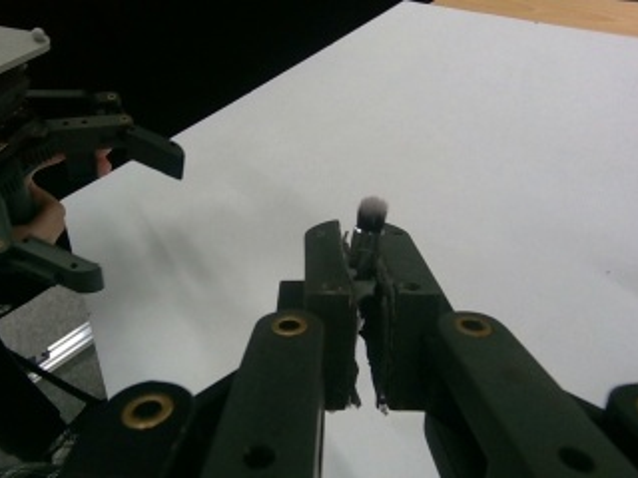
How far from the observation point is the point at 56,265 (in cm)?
20.6

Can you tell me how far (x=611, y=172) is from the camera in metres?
0.282

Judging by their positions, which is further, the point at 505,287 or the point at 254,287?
the point at 254,287

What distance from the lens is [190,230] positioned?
37.2cm

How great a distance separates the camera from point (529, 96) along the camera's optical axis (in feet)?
1.180

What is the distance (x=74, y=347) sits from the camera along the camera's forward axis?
1.253 meters

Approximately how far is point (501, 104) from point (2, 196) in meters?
0.360

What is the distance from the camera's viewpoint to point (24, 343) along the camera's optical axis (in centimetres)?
131.7

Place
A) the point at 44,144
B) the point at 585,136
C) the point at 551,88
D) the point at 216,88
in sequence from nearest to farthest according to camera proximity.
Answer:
the point at 44,144 < the point at 585,136 < the point at 551,88 < the point at 216,88

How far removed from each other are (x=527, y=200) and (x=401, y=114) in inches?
6.01

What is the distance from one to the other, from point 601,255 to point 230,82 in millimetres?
932

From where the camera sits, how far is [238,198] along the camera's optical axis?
38.2 centimetres

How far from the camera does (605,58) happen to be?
36.3cm

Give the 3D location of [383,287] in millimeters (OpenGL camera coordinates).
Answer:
(13, -10, -87)

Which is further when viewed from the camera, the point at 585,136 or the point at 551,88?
the point at 551,88

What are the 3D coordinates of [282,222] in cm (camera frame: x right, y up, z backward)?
(-2.9, 1.3, -34.3)

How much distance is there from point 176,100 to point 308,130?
0.662 m

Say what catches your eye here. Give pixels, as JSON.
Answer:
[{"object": "thin brush", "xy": [369, 212]}]
